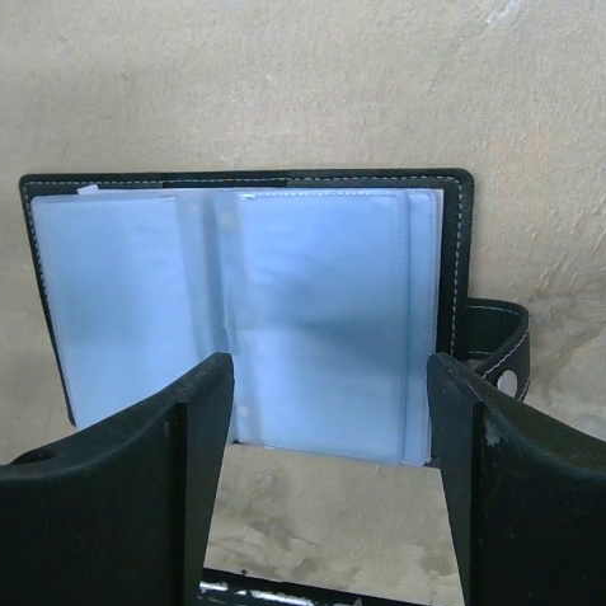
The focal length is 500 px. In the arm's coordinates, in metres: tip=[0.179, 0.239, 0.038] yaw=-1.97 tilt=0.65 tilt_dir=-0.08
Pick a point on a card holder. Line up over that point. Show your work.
Card holder: at (327, 278)
Going straight down, the gripper lands at: (343, 344)
Offset right in the image ≈ -0.005 m
Offset up in the image ≈ 0.022 m
Image right, in the arm's axes = (cos(yaw), sin(yaw)) = (cos(-1.97), sin(-1.97)) = (-0.389, -0.921)
Image up, in the arm's axes = (-sin(yaw), cos(yaw)) = (0.921, -0.389)
Move = offset right × image right + offset up × image up = -0.005 × (-0.389, -0.921) + 0.022 × (0.921, -0.389) = (0.022, -0.004) m
New position = tip + move = (0.179, 0.239) + (0.022, -0.004) = (0.201, 0.235) m
Distance to move = √(0.022² + (-0.004)²) = 0.022 m
Lined up before the move (within 0.02 m)? 0.022 ≥ 0.02, so no
